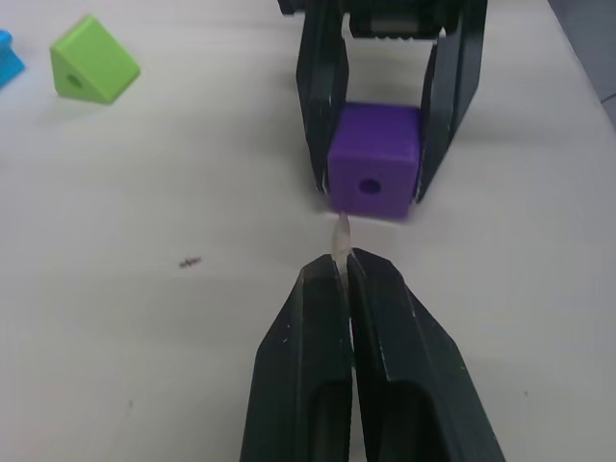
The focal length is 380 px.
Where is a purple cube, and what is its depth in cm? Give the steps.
Position in the image: (373, 173)
Endpoints: (368, 216), (378, 104)
Size in pixels = √((378 - 368)² + (216 - 104)²) = 112 px
Actual size ≈ 3.9 cm
Depth = focal length · actual size / size in pixels = 380 · 3.9 / 112 = 13.2 cm
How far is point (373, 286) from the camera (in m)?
0.073
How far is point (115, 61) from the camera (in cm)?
18.8
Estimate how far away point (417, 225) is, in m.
0.139
